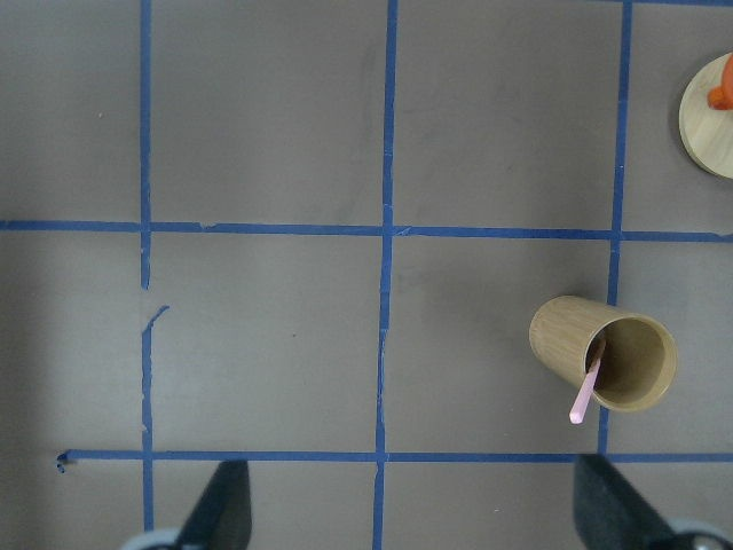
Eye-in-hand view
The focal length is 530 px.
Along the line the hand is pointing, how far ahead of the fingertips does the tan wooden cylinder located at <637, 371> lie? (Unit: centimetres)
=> About 30.5 cm.
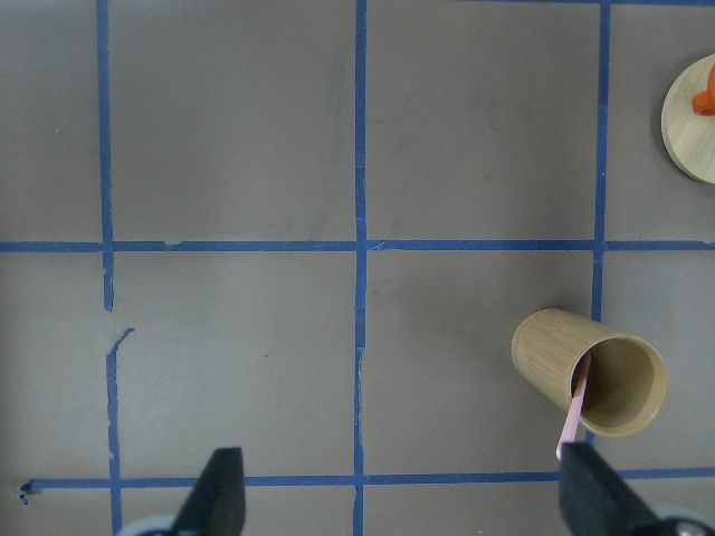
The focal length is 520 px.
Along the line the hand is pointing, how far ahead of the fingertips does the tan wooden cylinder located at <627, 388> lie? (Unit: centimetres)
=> About 27.0 cm.
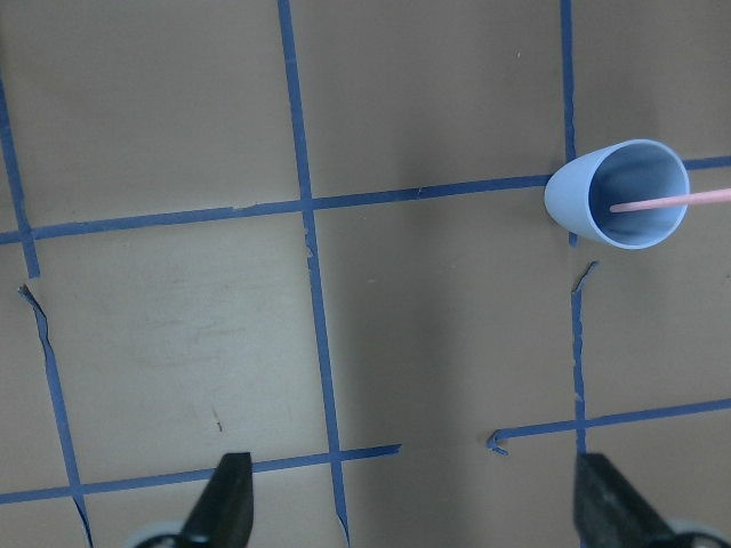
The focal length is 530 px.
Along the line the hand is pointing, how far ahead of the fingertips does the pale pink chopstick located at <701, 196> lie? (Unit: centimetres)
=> About 21.9 cm.
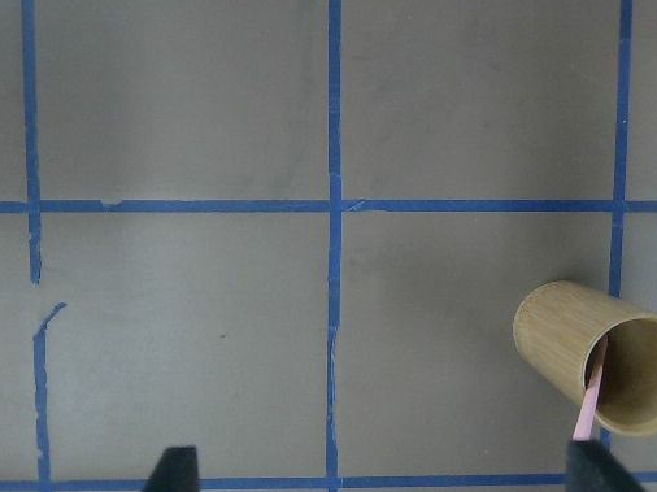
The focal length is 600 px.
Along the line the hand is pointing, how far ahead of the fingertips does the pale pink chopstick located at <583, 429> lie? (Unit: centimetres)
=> About 16.9 cm.
